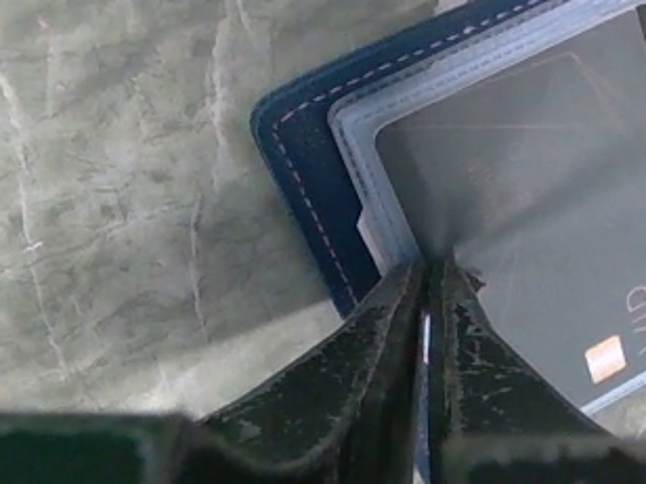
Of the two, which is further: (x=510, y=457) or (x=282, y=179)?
(x=282, y=179)

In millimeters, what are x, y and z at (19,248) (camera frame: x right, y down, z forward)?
(-45, 1, 133)

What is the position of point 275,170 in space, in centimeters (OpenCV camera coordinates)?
(-0.7, -1.2, 13.6)

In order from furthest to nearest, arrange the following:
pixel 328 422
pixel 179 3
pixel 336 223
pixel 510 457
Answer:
pixel 336 223 → pixel 179 3 → pixel 328 422 → pixel 510 457

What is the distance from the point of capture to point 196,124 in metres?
0.131

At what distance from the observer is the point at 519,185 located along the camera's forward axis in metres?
0.147

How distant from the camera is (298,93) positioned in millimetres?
131

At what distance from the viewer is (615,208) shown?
0.156 meters

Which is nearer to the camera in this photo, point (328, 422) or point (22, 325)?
point (328, 422)

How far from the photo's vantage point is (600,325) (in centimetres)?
17.0

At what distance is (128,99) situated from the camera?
0.126 m

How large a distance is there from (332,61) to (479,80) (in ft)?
0.082

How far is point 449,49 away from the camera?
5.21 inches

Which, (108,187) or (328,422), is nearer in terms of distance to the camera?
(328,422)

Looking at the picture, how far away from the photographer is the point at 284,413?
8.3cm

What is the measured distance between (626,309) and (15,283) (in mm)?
117

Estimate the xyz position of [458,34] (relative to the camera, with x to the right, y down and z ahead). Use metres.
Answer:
(0.022, -0.034, 0.132)

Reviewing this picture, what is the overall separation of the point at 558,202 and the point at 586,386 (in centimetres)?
5.0

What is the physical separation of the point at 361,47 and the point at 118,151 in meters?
0.041

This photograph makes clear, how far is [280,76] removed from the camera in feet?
0.428

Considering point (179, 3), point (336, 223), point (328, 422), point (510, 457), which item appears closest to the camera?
point (510, 457)

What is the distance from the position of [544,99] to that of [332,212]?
0.042 meters
